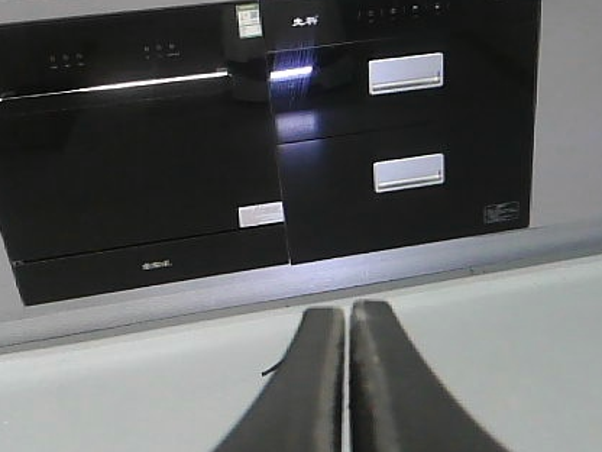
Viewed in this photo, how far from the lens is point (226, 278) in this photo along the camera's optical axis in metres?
1.664

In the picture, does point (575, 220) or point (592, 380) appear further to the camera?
point (575, 220)

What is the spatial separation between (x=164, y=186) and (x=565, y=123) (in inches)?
35.28

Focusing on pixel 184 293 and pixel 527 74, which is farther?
pixel 184 293

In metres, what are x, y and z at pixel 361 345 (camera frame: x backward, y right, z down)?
(-0.104, 0.009, 0.017)

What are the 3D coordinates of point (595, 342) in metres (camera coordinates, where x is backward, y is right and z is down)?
(-1.480, 0.607, 0.240)

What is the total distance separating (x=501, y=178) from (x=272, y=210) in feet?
1.745

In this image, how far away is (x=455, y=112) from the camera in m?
1.532

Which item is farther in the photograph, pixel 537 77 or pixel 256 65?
pixel 537 77

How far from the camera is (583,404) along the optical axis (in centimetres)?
133.4

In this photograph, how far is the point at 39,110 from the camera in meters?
1.398

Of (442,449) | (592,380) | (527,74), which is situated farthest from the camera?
(527,74)

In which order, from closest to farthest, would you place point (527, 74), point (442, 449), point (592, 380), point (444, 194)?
1. point (442, 449)
2. point (592, 380)
3. point (527, 74)
4. point (444, 194)

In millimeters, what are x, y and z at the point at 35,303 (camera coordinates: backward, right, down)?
(-1611, -572, 164)

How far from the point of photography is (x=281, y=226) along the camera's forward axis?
1.610m

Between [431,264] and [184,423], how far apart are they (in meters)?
0.682

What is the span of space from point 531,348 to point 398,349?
1.480 m

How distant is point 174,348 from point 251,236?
0.292 m

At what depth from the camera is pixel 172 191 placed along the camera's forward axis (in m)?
1.528

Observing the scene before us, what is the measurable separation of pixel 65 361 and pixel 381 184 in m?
0.784

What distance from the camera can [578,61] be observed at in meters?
1.509

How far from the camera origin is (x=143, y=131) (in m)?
1.451

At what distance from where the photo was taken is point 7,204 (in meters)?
1.485
